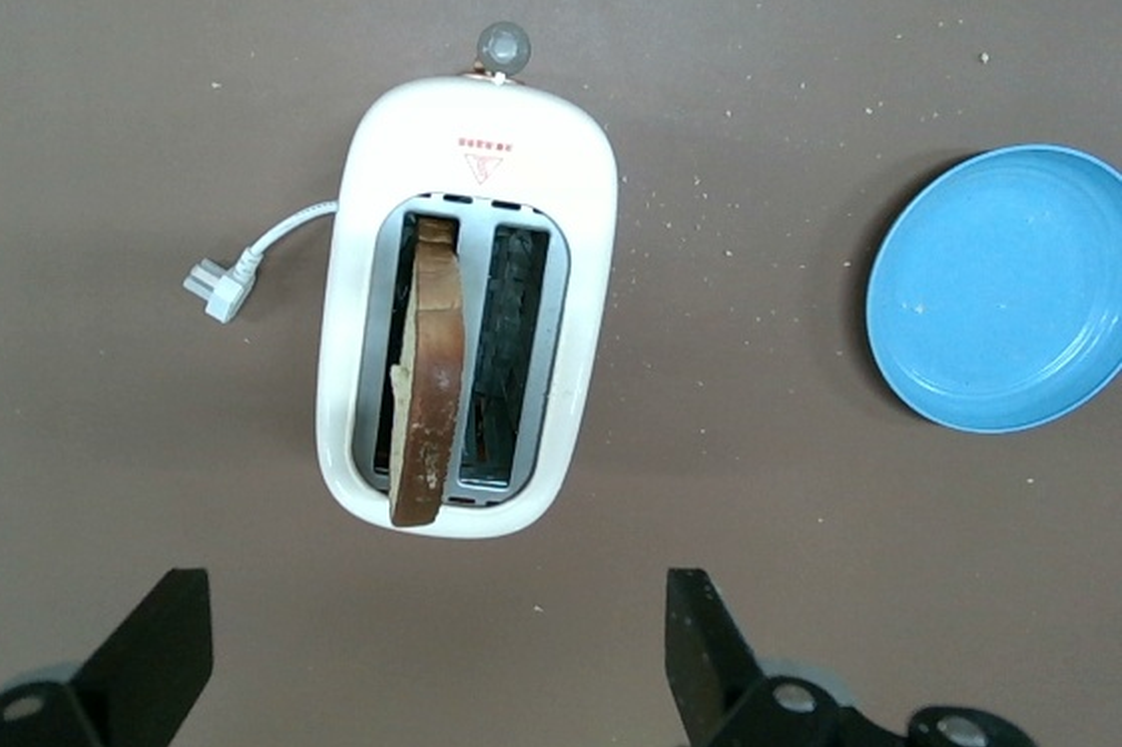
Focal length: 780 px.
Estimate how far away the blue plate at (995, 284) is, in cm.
54.0
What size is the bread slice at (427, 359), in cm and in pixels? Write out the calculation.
Real span ≈ 13.5 cm
Edges: (413, 525), (439, 221)
Apparent span = √((439 − 413)² + (525 − 221)²) = 305 px
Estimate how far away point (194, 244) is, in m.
0.503
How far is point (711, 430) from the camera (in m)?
0.551
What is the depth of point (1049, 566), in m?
0.589
